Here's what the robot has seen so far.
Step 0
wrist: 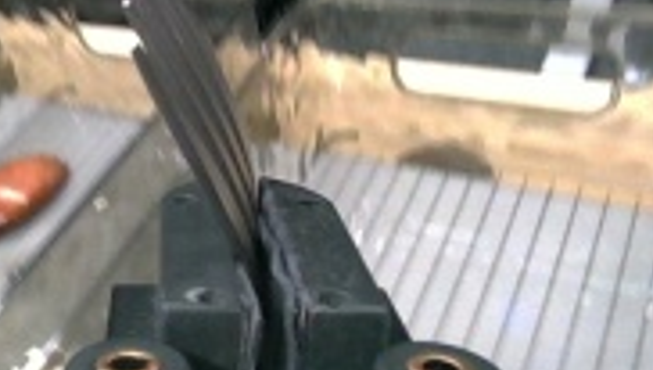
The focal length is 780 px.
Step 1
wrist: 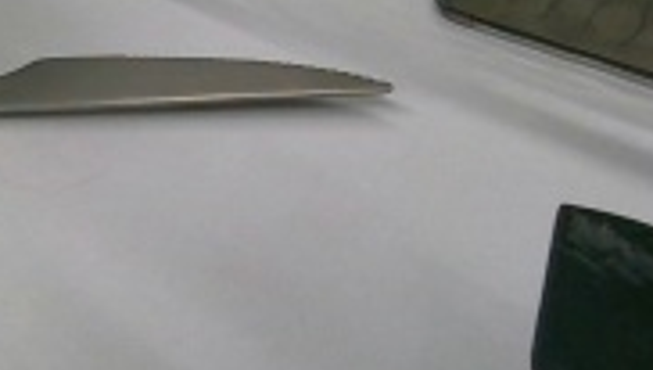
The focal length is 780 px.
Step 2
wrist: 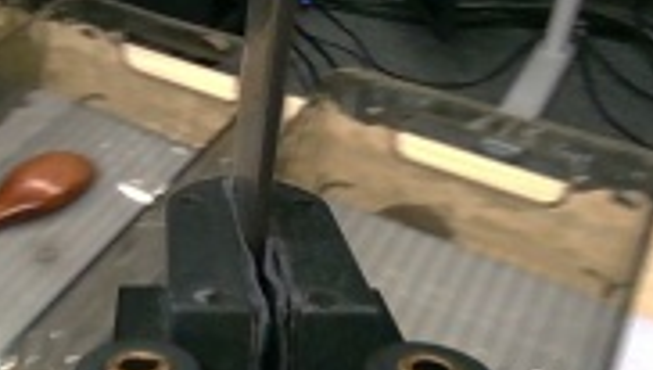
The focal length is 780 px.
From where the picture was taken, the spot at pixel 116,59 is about 46.1 centimetres away.
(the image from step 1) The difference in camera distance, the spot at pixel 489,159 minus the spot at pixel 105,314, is 2.9 centimetres.
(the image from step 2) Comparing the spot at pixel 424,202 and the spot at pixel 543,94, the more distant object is the spot at pixel 543,94.
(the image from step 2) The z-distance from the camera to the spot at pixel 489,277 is 40.2 centimetres.
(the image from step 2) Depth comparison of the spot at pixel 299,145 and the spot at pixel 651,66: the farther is the spot at pixel 651,66.
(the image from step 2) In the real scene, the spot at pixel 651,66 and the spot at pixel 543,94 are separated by 25.7 centimetres, point to point.
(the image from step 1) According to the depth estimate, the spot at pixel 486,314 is 15.7 centimetres from the camera.
